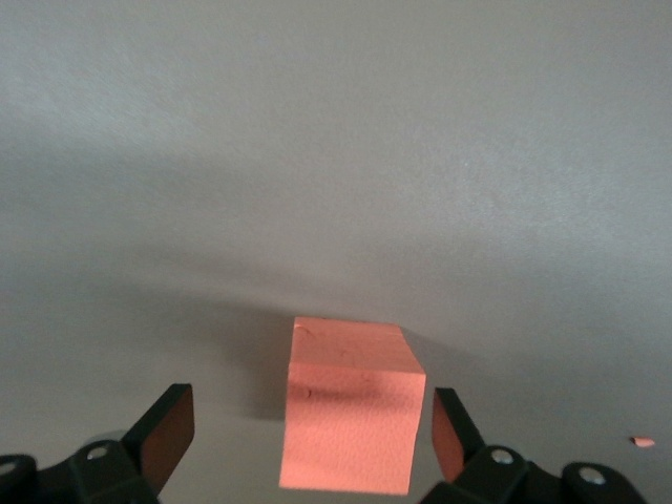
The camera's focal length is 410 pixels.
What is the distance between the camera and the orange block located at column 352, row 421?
About 0.170 metres.
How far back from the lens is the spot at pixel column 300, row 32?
0.201 metres from the camera.
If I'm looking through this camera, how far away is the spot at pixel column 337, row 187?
The spot at pixel column 337, row 187 sits about 0.215 metres away.
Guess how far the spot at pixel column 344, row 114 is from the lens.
0.208 metres from the camera.
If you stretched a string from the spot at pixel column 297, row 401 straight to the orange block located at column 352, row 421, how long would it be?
Approximately 0.025 metres.
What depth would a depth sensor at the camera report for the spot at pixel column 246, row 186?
I'd estimate 0.213 metres.
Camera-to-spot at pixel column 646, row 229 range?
I'd estimate 0.225 metres.
